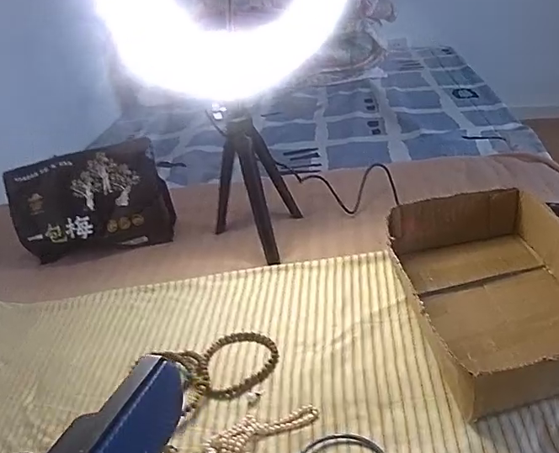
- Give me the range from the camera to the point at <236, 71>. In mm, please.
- It's roughly 558 mm from the lens.
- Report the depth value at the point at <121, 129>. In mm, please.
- That's 1291 mm.
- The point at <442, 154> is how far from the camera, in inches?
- Its depth is about 33.0 in.
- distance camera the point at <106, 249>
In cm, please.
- About 71.7 cm from the camera.
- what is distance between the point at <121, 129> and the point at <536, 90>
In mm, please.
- It comes to 1476 mm.
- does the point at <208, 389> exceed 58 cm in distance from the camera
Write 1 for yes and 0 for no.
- 0
